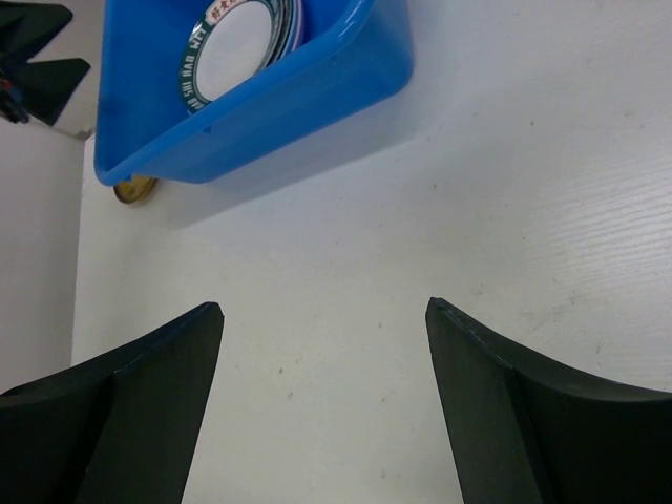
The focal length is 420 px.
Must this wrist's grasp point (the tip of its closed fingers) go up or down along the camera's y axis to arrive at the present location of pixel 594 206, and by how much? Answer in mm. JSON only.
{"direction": "up", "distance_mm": 52}

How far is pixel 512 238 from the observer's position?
31.0 cm

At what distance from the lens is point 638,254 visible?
26.1 centimetres

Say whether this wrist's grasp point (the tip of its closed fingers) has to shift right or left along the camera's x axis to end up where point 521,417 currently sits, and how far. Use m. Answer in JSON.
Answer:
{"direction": "right", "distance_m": 0.038}

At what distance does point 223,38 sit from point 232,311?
0.342m

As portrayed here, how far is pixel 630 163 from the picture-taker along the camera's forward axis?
0.887 feet

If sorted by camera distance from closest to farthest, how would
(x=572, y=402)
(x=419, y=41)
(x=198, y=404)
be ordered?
(x=572, y=402)
(x=198, y=404)
(x=419, y=41)

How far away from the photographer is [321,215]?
0.426 metres

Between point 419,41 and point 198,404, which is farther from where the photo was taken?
point 419,41

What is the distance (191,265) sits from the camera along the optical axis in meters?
0.552

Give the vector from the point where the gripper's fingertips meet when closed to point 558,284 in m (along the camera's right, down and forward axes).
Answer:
(0.159, 0.001, 0.138)

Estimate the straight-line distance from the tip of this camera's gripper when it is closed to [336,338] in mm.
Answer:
252

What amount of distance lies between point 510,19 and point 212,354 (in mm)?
349

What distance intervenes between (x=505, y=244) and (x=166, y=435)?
0.276 m

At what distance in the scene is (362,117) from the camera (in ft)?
1.351

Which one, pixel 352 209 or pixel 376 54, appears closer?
pixel 376 54

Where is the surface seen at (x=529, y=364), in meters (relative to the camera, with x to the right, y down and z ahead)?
(0.039, 0.023, 0.085)

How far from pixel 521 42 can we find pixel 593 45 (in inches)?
2.09

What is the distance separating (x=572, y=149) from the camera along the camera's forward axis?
0.961ft

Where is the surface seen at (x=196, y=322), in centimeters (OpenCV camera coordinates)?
(-4.2, 2.0, 12.3)

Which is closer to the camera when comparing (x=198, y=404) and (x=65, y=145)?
(x=198, y=404)

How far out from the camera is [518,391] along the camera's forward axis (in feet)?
0.244

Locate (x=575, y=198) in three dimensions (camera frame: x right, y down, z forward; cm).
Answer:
(16.6, -3.9, 28.8)

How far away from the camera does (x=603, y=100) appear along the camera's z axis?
0.937 feet

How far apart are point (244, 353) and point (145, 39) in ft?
1.423

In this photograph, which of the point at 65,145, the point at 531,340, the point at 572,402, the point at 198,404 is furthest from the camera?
the point at 65,145

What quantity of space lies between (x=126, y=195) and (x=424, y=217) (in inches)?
20.85
